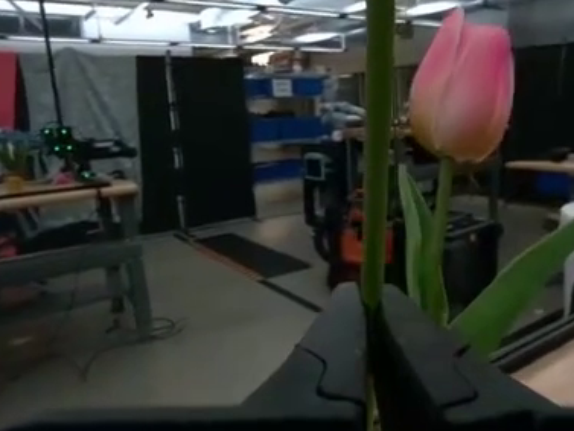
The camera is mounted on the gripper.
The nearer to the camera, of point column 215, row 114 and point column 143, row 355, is point column 143, row 355.
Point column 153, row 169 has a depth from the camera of 4.4 meters.
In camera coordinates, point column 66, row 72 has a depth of 3.9 meters.
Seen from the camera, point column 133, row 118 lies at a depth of 4.2 meters.
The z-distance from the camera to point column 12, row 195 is 2.2 meters.
